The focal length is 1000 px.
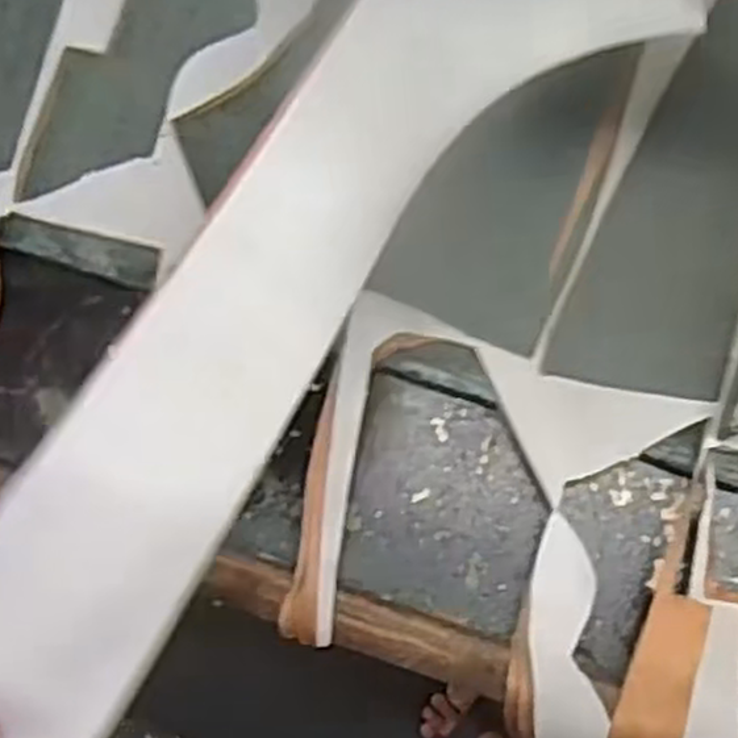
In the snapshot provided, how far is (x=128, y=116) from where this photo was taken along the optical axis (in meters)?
0.54

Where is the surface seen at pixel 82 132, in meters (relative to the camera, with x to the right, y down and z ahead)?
(-0.147, -0.119, 0.539)

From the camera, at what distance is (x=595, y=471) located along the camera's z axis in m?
0.49

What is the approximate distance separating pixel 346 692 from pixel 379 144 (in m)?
1.08

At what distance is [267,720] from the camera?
4.474 ft

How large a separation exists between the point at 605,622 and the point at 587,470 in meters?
0.08

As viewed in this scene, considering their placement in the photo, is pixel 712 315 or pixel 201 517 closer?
pixel 201 517

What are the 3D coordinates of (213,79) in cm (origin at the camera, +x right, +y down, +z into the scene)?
(-7.9, -14.6, 53.8)

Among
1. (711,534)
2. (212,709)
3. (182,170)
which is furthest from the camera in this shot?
(212,709)

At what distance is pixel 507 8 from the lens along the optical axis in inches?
14.84

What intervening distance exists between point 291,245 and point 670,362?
0.671 ft

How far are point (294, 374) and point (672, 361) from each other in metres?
0.20

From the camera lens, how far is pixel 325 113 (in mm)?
398

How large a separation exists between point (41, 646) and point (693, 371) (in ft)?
1.06

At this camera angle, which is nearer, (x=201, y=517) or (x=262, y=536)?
(x=201, y=517)

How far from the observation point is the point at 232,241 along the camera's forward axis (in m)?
0.40

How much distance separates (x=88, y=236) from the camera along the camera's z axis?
53.5cm

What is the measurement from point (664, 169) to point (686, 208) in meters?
0.02

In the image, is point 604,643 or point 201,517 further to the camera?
point 604,643

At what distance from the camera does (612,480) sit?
0.51m

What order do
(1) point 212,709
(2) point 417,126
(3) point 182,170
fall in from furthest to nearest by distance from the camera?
(1) point 212,709, (3) point 182,170, (2) point 417,126

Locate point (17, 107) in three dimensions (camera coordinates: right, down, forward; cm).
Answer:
(-18.1, -13.2, 54.4)

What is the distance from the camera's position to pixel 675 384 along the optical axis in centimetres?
48.6
